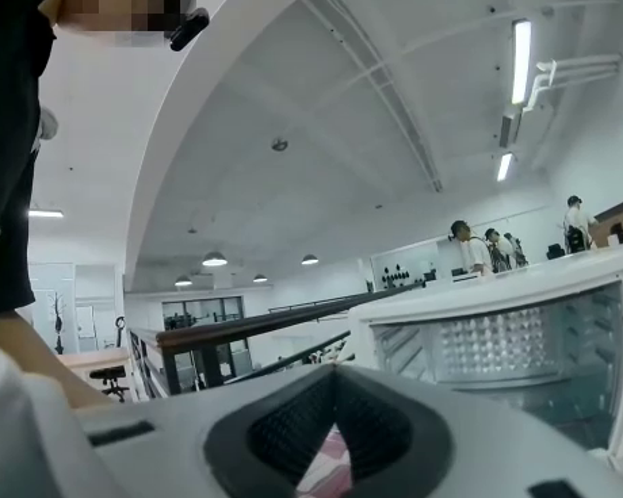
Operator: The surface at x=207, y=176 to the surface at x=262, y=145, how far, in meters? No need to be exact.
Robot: roughly 1.27 meters
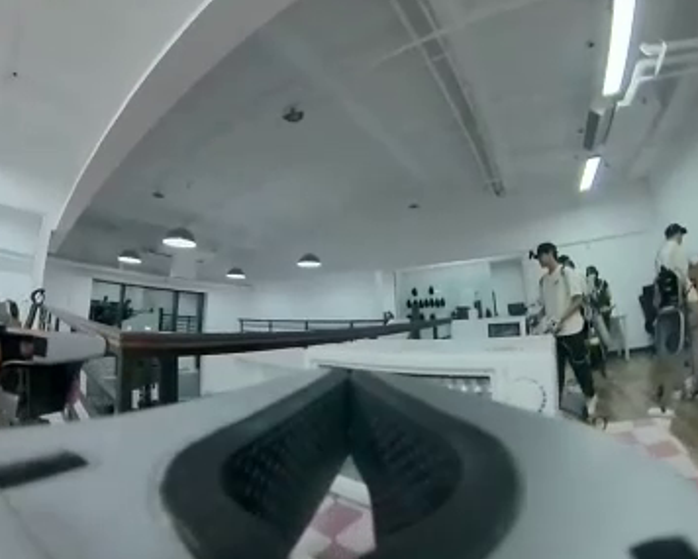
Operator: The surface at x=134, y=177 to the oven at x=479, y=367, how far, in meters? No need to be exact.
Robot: roughly 6.27 meters
